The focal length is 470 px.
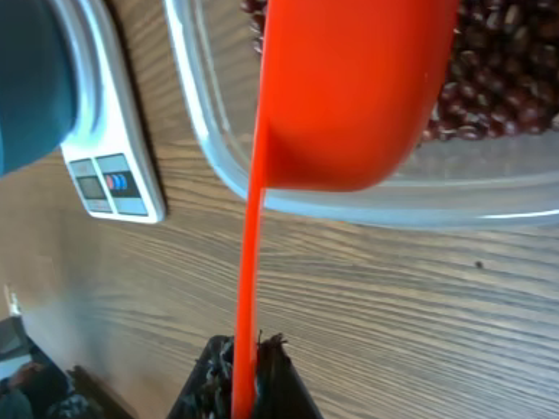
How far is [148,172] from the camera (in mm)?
365

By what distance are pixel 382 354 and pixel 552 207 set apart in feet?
0.561

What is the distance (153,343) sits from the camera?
0.496 metres

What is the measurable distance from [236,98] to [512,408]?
0.175 m

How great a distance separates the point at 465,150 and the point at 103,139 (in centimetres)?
30.7

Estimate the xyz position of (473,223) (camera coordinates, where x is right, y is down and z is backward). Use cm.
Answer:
(4.8, 0.3, -11.8)

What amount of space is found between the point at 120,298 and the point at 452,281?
1.363 ft

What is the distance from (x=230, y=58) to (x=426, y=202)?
10.1cm

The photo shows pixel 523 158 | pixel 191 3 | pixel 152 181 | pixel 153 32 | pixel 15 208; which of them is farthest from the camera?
pixel 15 208

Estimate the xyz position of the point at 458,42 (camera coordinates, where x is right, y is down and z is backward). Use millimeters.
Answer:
(59, -55, -155)

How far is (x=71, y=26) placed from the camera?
12.91 inches

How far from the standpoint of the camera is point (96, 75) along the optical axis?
34.4cm

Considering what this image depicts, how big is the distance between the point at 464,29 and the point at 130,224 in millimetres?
367

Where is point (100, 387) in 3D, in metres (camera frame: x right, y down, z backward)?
(-0.276, 0.274, -0.717)

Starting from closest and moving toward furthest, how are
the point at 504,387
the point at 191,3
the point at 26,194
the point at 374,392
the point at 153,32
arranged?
the point at 191,3
the point at 504,387
the point at 374,392
the point at 153,32
the point at 26,194

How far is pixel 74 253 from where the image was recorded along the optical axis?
0.616 metres

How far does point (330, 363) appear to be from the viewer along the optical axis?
0.946 ft

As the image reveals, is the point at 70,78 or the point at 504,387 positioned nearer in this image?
the point at 504,387

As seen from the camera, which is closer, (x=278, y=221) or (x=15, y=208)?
(x=278, y=221)

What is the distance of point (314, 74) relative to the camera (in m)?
0.088

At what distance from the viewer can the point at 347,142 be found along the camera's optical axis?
0.310 ft

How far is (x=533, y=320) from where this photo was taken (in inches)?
7.43

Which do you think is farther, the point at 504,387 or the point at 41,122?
the point at 41,122
